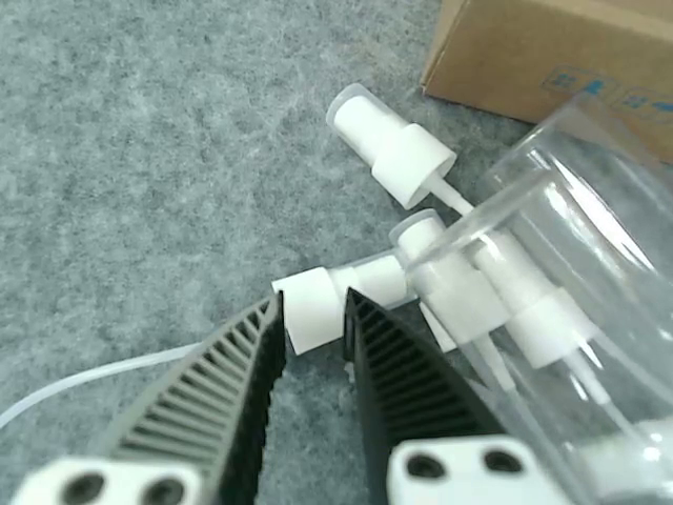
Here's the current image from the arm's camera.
direct distance point x=48, y=445–the box located at x=546, y=53	0.197 metres
depth of the box located at x=546, y=53	0.141 metres
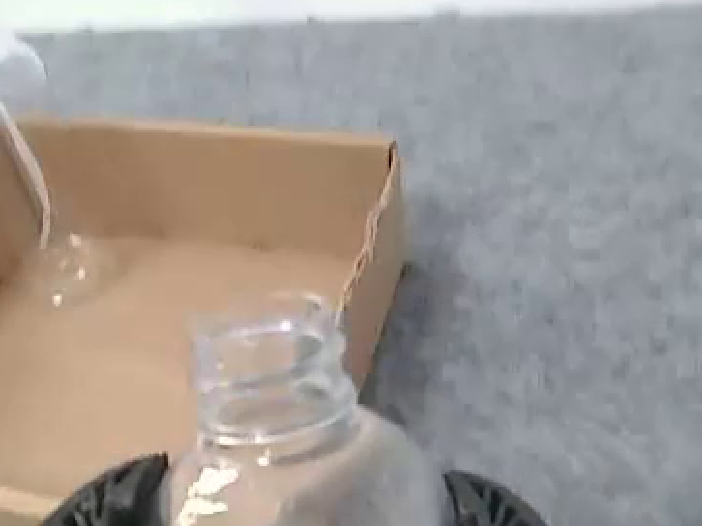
direct distance point x=138, y=350–point x=656, y=147	0.215 metres
depth of point x=138, y=350	0.301 metres
